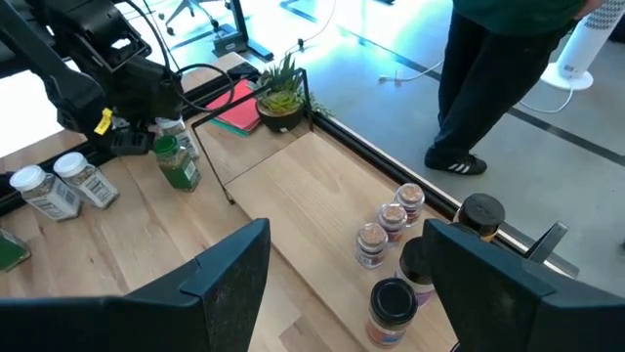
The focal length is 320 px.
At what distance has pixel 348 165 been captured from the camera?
1.823 feet

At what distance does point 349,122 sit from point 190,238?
1.489 meters

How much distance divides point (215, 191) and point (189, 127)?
212mm

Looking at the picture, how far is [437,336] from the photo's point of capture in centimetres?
37.6

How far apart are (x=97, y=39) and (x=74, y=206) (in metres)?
0.319

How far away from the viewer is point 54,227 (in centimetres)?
56.5

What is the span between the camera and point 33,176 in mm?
501

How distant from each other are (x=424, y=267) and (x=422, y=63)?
7.332 feet

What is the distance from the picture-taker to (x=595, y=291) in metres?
0.060

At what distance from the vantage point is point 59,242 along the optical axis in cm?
54.3

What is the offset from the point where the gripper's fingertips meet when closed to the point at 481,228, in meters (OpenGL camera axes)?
(0.166, -0.037, -0.232)

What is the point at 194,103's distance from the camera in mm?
762

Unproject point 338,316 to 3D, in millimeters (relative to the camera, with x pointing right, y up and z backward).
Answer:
(24, -174, -395)

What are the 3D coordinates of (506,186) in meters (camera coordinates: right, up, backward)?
(0.898, -0.043, -1.505)

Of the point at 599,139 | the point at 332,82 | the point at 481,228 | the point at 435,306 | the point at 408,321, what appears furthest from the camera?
the point at 332,82

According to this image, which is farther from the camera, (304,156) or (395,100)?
(395,100)

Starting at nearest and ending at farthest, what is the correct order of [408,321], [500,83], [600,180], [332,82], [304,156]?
[408,321], [304,156], [500,83], [600,180], [332,82]

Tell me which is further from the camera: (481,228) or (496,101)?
(496,101)

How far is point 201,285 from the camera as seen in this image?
6.2cm

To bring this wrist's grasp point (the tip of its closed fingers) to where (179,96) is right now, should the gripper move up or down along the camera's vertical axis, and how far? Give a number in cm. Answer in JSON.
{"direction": "up", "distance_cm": 14.4}

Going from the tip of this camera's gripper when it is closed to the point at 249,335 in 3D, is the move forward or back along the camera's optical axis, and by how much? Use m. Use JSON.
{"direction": "back", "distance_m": 0.023}

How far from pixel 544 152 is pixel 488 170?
0.337 m

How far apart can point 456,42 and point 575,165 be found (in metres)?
0.923

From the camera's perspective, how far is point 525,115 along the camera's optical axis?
5.960 feet

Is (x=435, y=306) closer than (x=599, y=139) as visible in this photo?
Yes

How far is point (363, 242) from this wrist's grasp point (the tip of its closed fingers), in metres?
0.297

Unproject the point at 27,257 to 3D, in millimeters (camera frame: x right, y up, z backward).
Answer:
(-491, -135, -527)
